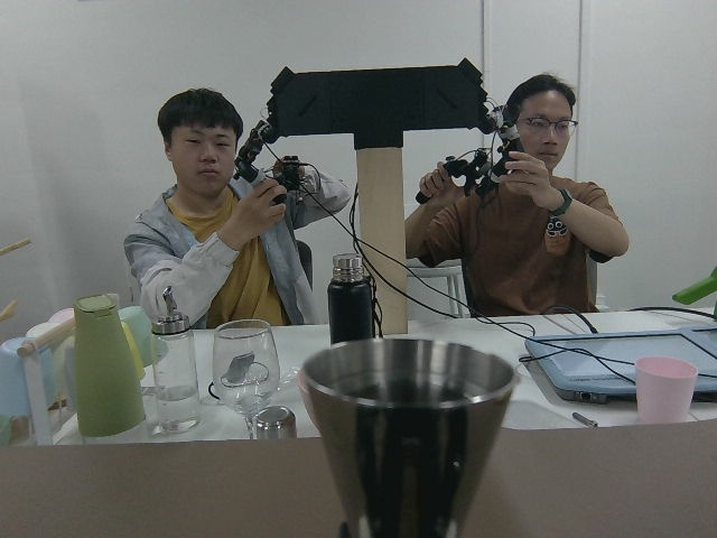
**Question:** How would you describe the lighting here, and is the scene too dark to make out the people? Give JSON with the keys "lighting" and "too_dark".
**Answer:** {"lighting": "dim and even indoor light", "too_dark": false}

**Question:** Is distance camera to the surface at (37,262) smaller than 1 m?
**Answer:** no

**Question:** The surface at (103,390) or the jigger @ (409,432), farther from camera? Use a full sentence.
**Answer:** Seen from the camera, of the surface at (103,390) and the jigger @ (409,432) the further one is the surface at (103,390).

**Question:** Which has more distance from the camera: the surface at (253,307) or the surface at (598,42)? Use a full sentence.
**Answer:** Comparing how far the surface at (598,42) and the surface at (253,307) are from the camera, the farther is the surface at (598,42).

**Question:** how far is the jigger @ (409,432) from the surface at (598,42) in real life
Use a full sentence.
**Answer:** The surface at (598,42) and the jigger @ (409,432) sit about 2.59 m from each other.

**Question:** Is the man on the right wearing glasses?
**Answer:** Yes, the man on the right is wearing glasses.

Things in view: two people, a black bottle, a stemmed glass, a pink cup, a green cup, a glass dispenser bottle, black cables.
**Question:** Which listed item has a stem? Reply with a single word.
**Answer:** Glass

